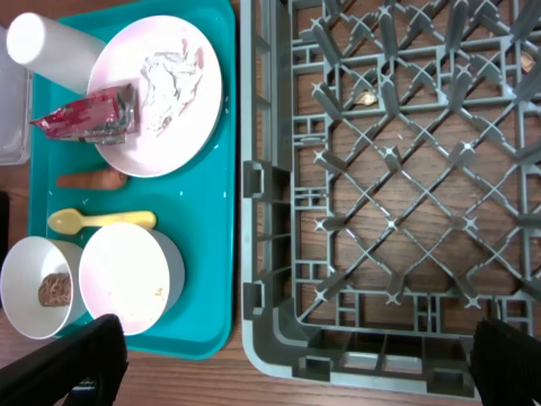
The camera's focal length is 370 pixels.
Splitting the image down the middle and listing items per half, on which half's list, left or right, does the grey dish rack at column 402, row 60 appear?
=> right
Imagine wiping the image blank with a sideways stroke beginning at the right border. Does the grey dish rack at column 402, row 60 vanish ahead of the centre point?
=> yes
